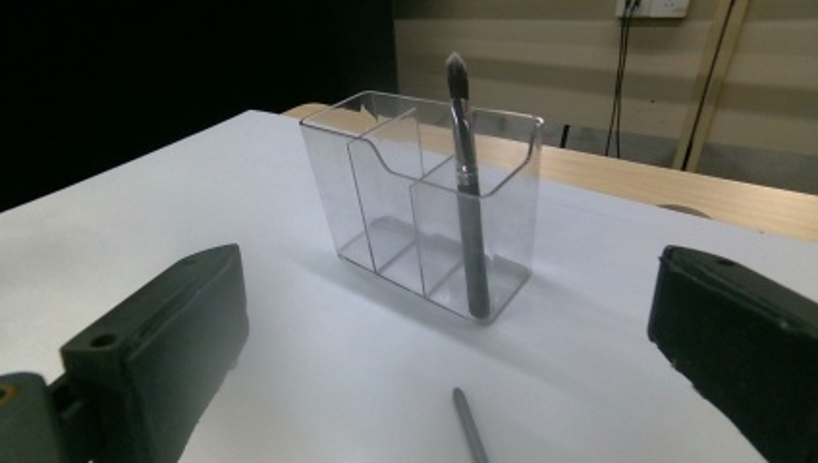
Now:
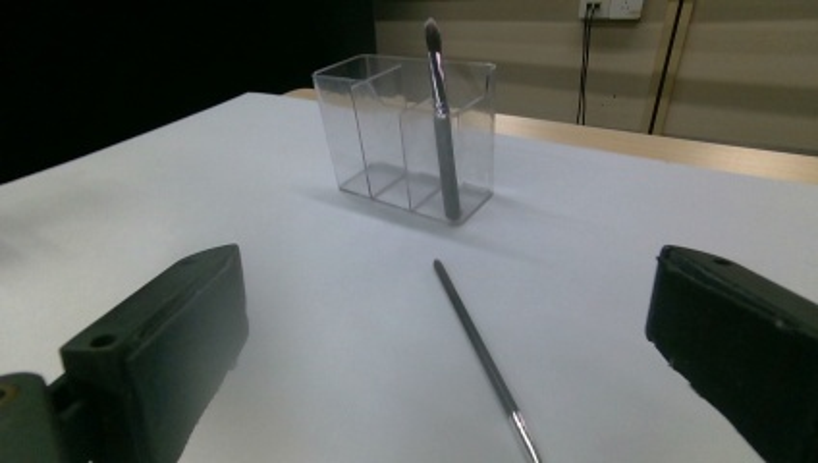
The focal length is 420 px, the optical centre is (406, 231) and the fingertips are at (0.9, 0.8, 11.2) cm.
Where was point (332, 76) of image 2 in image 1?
[325, 125]
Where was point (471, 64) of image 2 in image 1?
[510, 114]
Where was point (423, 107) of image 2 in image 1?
[443, 175]
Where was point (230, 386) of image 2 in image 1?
out of view
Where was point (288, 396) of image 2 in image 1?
out of view
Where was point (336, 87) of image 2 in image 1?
[330, 142]
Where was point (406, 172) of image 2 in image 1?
[417, 235]
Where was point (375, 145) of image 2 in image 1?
[377, 203]
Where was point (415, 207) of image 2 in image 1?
[431, 291]
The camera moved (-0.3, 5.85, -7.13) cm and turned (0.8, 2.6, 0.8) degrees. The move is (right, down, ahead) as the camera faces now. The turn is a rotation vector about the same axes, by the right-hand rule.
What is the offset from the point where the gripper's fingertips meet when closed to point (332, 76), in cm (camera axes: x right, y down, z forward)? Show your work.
Match in image 1: (325, 125)
Lens distortion: small
Corrected for the turn = (325, 125) rotated by (-0.8, -2.6, -0.8) degrees = (304, 131)
Parallax in y = 131 - 76 = 55 px
Pixels from centre = 131 - 231 = -100 px
Depth = (focal length * move down - pixels from centre * move ahead) / parallax = (420 * 5.85 - (-100) * (-7.13)) / 55 = (2457 - 713) / 55 = 1744 / 55 = 31.7 cm
Right of the camera = (x - centre x) * depth / focal length = (332 - 406) * 31.7 / 420 = -5.6 cm
Down from the camera = (y - centre y) * depth / focal length = (76 - 231) * 31.7 / 420 = -11.7 cm
From the fingertips = (right, down, depth) - fingertips = (-5.6, -11.7, 31.7) - (0.9, 0.8, 11.2) = (-6.5, -12.5, 20.5) cm
Is that point where the fingertips would close? no
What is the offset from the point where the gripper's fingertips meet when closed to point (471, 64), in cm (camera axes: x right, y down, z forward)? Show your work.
Match in image 1: (510, 114)
Lens distortion: small
Corrected for the turn = (510, 114) rotated by (-0.8, -2.6, -0.8) degrees = (488, 120)
Parallax in y = 120 - 64 = 56 px
Pixels from centre = 120 - 231 = -111 px
Depth = (focal length * move down - pixels from centre * move ahead) / parallax = (420 * 5.85 - (-111) * (-7.13)) / 56 = (2457 - 791.43) / 56 = 1665.57 / 56 = 29.7 cm
Right of the camera = (x - centre x) * depth / focal length = (471 - 406) * 29.7 / 420 = 4.6 cm
Down from the camera = (y - centre y) * depth / focal length = (64 - 231) * 29.7 / 420 = -11.8 cm
From the fingertips = (right, down, depth) - fingertips = (4.6, -11.8, 29.7) - (0.9, 0.8, 11.2) = (3.7, -12.6, 18.5) cm
Is that point where the fingertips would close? no
